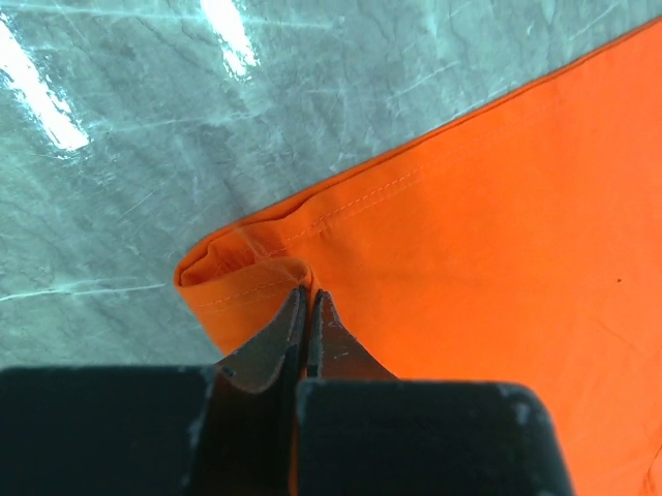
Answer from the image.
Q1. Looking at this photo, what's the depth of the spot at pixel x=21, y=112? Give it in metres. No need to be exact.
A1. Around 0.14 m.

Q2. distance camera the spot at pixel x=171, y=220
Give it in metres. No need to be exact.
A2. 0.17 m.

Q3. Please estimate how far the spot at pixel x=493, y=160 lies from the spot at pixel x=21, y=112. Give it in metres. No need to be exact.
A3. Roughly 0.20 m.

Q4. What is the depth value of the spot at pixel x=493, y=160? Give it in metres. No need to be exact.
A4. Roughly 0.21 m from the viewpoint.

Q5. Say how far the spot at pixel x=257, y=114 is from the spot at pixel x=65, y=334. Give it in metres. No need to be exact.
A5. My estimate is 0.13 m.

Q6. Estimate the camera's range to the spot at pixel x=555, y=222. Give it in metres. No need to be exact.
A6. Approximately 0.24 m.

